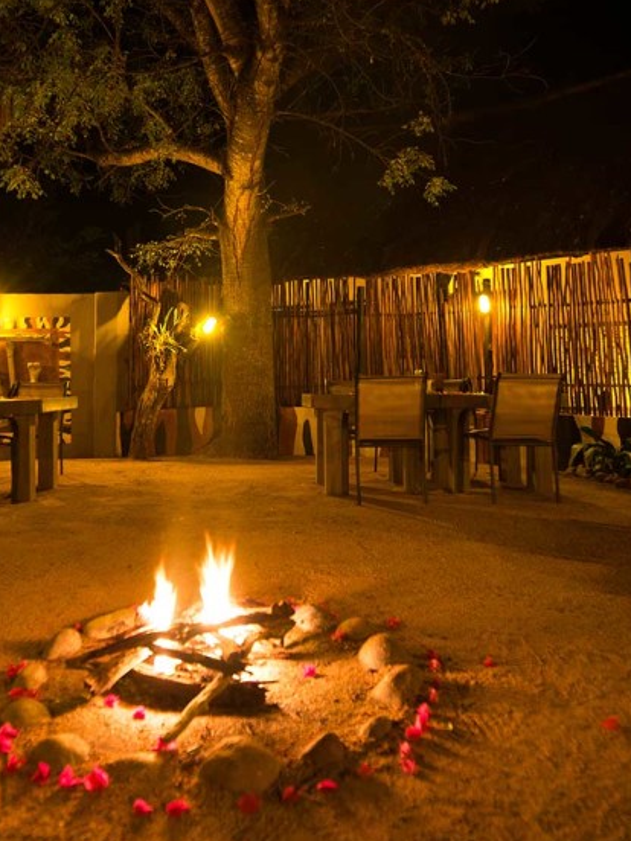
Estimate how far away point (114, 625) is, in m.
3.562
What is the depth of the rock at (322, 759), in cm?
233.6
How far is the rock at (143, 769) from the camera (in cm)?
237.1
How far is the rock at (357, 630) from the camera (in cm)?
342.0
